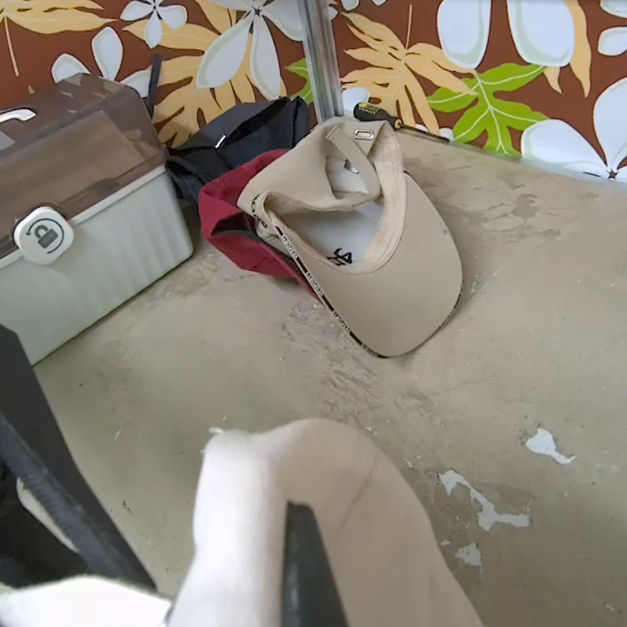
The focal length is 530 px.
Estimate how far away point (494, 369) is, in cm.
45.2
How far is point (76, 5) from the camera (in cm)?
67.8
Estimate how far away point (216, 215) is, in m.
0.52
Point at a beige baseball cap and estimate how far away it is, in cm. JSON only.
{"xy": [339, 205], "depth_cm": 51.4}
